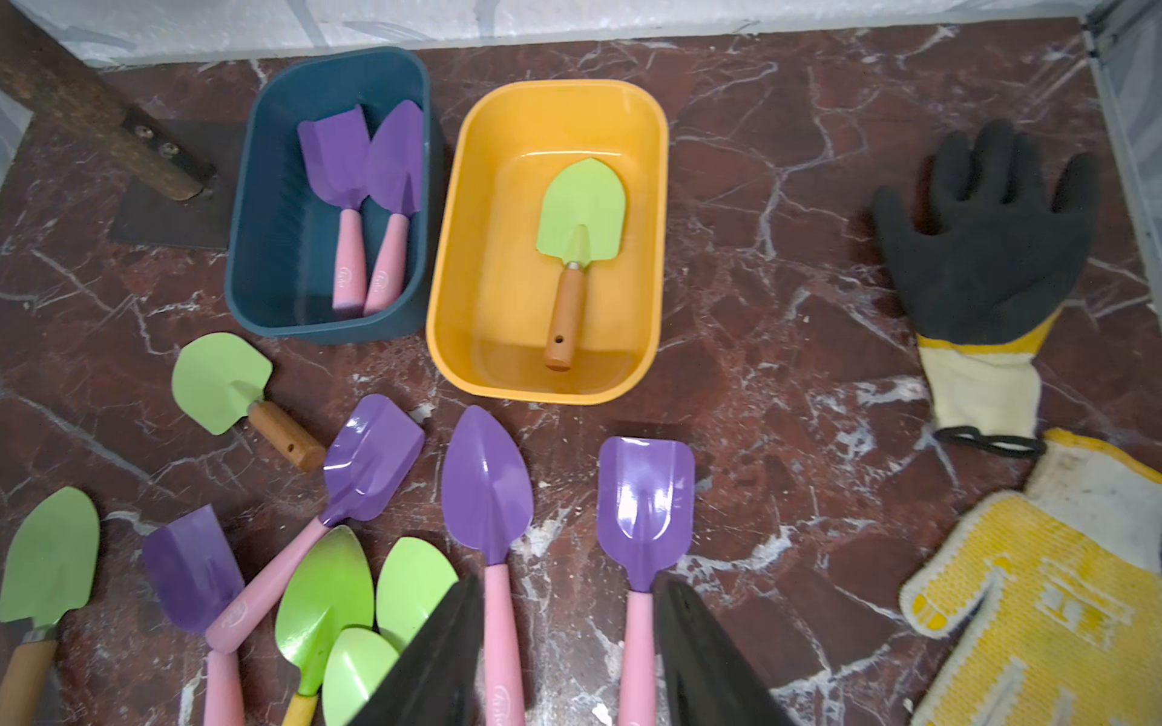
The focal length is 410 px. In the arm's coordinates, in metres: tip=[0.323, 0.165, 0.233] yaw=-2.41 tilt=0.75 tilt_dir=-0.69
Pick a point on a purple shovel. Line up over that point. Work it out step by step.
Purple shovel: pixel (643, 467)
Spot straight below the gripper: (608, 523)
Error right in the picture ≈ 0.026 m
Error up in the picture ≈ 0.037 m
Picture right, in the arm's axes = (cos(yaw), sin(yaw)) = (cos(-2.41), sin(-2.41)) = (-0.744, -0.668)
Picture up, in the arm's axes = (-sin(yaw), cos(yaw)) = (0.668, -0.744)
Move = error right × picture right + error up × picture up = 0.026 × (-0.744, -0.668) + 0.037 × (0.668, -0.744) = (0.005, -0.045) m
New position = tip + move = (0.323, 0.165) + (0.005, -0.045) = (0.328, 0.120) m
Distance to move = √(0.005² + (-0.045)²) = 0.045 m
Lined up to begin with (within 0.02 m)? 0.045 ≥ 0.02, so no
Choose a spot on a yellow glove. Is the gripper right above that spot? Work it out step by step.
Yellow glove: pixel (1026, 684)
Spot straight below the gripper: (608, 523)
Error right in the picture ≈ 0.260 m
Error up in the picture ≈ -0.086 m
Picture right, in the arm's axes = (cos(yaw), sin(yaw)) = (cos(-2.41), sin(-2.41)) = (-0.744, -0.668)
Picture up, in the arm's axes = (-sin(yaw), cos(yaw)) = (0.668, -0.744)
Move = error right × picture right + error up × picture up = 0.260 × (-0.744, -0.668) + (-0.086) × (0.668, -0.744) = (-0.251, -0.110) m
New position = tip + move = (0.323, 0.165) + (-0.251, -0.110) = (0.072, 0.055) m
Distance to move = √((-0.251)² + (-0.110)²) = 0.274 m
Lined up (within 0.02 m)? 0.274 ≥ 0.02, so no
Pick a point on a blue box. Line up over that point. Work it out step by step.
Blue box: pixel (284, 230)
Spot straight below the gripper: (608, 523)
Error right in the picture ≈ -0.294 m
Error up in the picture ≈ 0.235 m
Picture right, in the arm's axes = (cos(yaw), sin(yaw)) = (cos(-2.41), sin(-2.41)) = (-0.744, -0.668)
Picture up, in the arm's axes = (-sin(yaw), cos(yaw)) = (0.668, -0.744)
Move = error right × picture right + error up × picture up = -0.294 × (-0.744, -0.668) + 0.235 × (0.668, -0.744) = (0.376, 0.022) m
New position = tip + move = (0.323, 0.165) + (0.376, 0.022) = (0.699, 0.187) m
Distance to move = √(0.376² + 0.022²) = 0.377 m
Lined up to begin with (within 0.02 m)? 0.377 ≥ 0.02, so no
